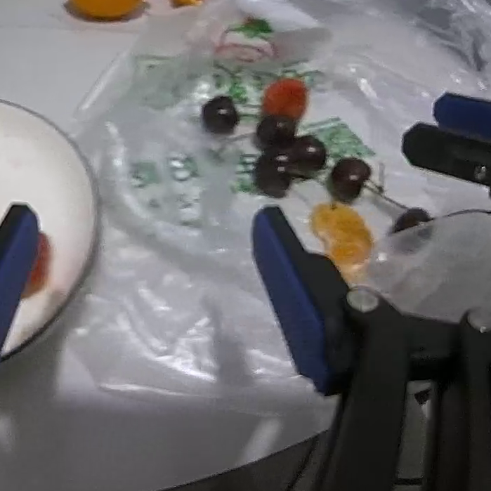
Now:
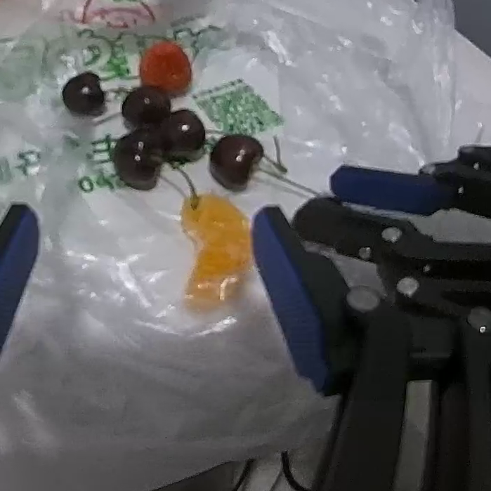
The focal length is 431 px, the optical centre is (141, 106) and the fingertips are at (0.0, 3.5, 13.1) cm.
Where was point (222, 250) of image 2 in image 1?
[350, 245]
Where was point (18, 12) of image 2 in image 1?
[170, 36]
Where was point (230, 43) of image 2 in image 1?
[327, 87]
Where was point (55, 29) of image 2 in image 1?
[189, 55]
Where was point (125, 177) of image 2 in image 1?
[264, 186]
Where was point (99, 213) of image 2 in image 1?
[244, 214]
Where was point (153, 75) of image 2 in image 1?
[278, 105]
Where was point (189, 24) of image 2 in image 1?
[295, 67]
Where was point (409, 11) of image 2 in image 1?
[475, 72]
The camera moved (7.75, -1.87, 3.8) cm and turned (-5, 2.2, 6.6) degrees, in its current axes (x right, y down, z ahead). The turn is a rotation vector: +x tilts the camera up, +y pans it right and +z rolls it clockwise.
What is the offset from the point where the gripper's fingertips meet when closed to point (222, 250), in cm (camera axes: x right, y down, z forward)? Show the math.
Match in image 1: (350, 245)
Lens distortion: too large to triangulate
Depth by eye ≈ 17.7 cm
Right of the camera ≈ 3.5 cm
Down from the camera ≈ 6.3 cm
From the fingertips = (right, down, depth) - fingertips = (3.5, 6.3, 17.7) - (0.0, 3.5, 13.1) = (3.5, 2.8, 4.6) cm
Is that point where the fingertips would close? no
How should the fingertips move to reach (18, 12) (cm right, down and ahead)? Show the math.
Match in image 1: (170, 36)
Lens distortion: small
Corrected for the turn = (170, 36) rotated by (5, -2.2, -6.6) degrees = (143, -5)
Disparity in x = 143 - 18 = 125 px
Pixels from centre = 143 - 141 = 2 px
Depth = (focal length * move right - pixels from centre * move ahead) / disparity = (431 * 7.75 - 2 * 3.8) / 125 = (3340.25 - 7.6) / 125 = 3332.65 / 125 = 26.7 cm
Right of the camera ≈ -8.0 cm
Down from the camera ≈ -6.0 cm
From the fingertips = (right, down, depth) - fingertips = (-8.0, -6.0, 26.7) - (0.0, 3.5, 13.1) = (-8.0, -9.5, 13.6) cm
Is that point where the fingertips would close? no
